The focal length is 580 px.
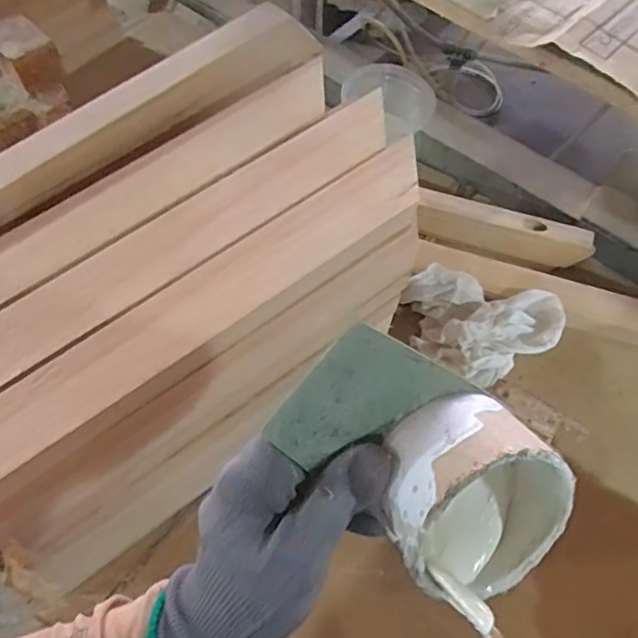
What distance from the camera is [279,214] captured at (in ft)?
1.419

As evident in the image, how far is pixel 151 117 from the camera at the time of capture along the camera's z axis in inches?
18.42

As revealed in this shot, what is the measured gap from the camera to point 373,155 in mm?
476

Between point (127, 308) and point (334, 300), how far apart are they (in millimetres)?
169

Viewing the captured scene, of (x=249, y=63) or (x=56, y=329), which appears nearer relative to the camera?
(x=56, y=329)

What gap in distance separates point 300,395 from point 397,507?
6.6 cm

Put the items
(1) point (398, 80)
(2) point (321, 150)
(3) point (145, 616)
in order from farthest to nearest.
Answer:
(1) point (398, 80) → (2) point (321, 150) → (3) point (145, 616)

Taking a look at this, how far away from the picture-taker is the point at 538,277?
741 mm

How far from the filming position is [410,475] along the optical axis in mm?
247

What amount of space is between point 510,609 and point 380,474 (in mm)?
414

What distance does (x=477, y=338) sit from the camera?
66.8 centimetres

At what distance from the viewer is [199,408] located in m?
0.454

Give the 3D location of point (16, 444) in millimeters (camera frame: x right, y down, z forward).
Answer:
(-177, 73, 338)

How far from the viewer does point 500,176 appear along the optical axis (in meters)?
0.808

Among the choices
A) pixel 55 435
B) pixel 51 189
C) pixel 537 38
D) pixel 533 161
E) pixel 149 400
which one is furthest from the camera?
pixel 533 161

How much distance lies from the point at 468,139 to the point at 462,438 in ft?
2.287

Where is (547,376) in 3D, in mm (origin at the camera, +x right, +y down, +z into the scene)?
(276, 69, 698)

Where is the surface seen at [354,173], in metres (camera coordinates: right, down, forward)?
(0.029, -0.117, 0.464)

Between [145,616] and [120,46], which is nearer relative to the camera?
[145,616]

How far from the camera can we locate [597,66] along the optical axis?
1.915 feet

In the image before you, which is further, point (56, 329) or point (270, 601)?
point (56, 329)

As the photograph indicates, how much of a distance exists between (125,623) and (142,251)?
24.0cm

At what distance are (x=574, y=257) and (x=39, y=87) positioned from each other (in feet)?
2.296
